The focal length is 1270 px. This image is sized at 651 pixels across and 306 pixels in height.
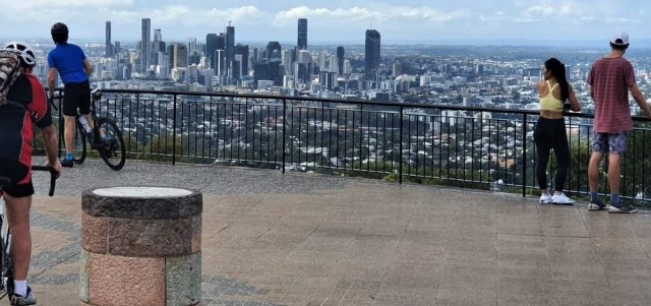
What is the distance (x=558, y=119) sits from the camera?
1610cm

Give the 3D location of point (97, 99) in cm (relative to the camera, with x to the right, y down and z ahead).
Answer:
(-345, -81, 1908)

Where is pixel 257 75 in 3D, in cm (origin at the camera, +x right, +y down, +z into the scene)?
(-170, -194, 3188)

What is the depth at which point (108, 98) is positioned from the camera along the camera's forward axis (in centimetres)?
2105

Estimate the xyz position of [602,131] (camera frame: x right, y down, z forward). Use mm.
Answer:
(3289, -256, 15312)

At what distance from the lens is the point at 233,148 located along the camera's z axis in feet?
66.1

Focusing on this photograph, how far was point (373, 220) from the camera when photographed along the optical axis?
1460 centimetres

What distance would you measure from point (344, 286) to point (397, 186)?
7327 mm

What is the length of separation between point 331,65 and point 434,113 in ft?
48.2

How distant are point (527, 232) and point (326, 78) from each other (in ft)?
54.0

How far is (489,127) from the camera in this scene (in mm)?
18767

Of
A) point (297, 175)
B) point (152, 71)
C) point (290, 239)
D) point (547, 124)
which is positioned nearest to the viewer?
point (290, 239)

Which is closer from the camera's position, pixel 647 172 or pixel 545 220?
pixel 545 220

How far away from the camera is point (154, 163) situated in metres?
20.2

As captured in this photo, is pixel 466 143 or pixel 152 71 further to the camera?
pixel 152 71

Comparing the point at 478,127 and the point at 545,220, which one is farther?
the point at 478,127

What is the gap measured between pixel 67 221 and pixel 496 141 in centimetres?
740

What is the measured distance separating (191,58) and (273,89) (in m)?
6.95

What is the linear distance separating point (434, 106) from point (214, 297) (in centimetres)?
853

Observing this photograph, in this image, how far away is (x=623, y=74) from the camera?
15.1 metres

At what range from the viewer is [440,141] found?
18.7 meters

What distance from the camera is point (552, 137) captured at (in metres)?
16.2

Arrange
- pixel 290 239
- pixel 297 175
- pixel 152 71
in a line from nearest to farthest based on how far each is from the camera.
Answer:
pixel 290 239 < pixel 297 175 < pixel 152 71
